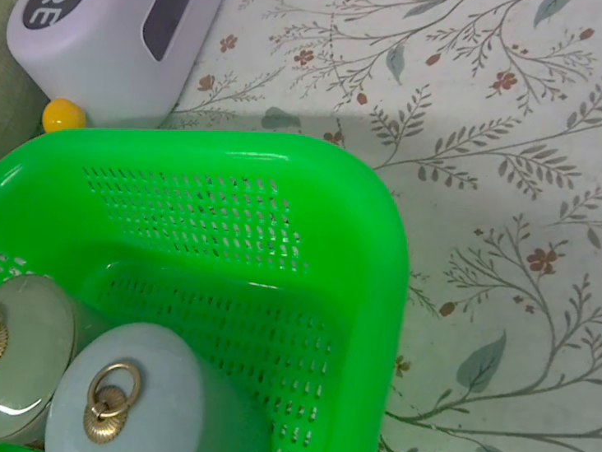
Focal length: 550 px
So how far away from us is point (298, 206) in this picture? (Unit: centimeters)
28 centimeters
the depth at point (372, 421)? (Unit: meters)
0.20 meters
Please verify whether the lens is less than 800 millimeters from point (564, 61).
Yes
